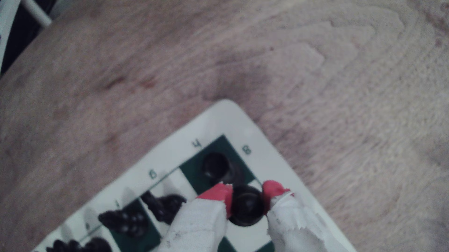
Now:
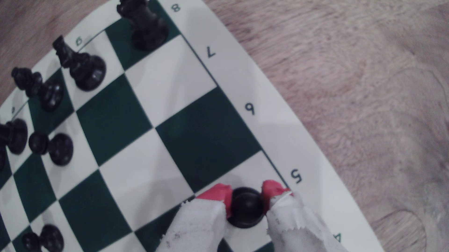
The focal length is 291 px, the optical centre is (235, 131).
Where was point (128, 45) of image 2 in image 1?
[207, 186]
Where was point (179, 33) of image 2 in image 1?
[253, 177]
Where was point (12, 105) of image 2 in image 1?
[85, 221]
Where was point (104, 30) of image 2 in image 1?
[179, 167]
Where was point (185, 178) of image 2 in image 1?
out of view
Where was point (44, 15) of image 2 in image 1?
[97, 128]
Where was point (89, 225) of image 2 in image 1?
out of view
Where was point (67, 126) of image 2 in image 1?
out of view
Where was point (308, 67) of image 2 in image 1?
[358, 200]
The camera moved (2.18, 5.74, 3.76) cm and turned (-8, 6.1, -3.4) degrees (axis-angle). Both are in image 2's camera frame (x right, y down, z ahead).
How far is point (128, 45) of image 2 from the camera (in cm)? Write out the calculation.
Same point in image 1: (207, 186)
Lens distortion: too large to triangulate
Depth by eye ≈ 14.7 cm
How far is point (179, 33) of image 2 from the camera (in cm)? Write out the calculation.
Same point in image 1: (253, 177)
Lens distortion: too large to triangulate
Depth by eye ≈ 14.7 cm
